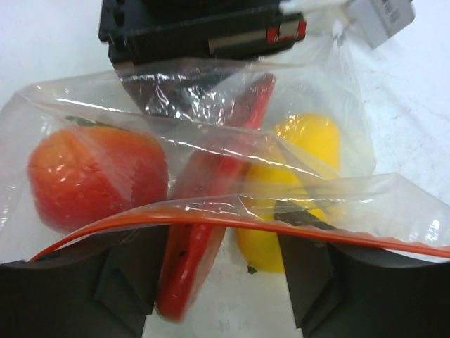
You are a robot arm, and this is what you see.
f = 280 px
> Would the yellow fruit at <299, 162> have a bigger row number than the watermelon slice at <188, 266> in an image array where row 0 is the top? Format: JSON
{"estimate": "no"}
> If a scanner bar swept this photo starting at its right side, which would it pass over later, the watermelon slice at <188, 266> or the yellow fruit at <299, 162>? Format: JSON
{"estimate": "the watermelon slice"}
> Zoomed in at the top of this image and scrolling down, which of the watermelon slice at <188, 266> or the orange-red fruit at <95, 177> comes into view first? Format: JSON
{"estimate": "the orange-red fruit"}
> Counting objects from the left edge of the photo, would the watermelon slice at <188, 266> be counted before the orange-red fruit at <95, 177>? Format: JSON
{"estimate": "no"}
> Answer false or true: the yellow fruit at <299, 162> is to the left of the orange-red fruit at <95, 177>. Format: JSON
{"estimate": "false"}
